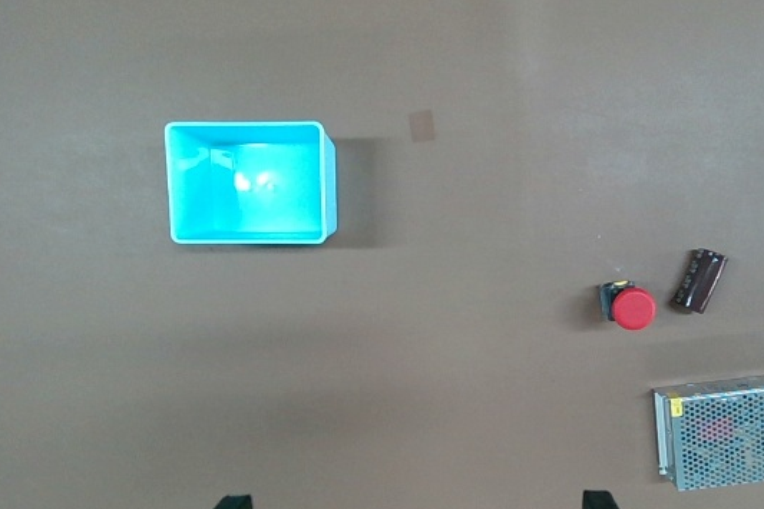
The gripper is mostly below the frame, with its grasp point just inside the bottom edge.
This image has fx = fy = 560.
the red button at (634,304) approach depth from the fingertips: 340 mm
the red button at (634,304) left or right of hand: Right
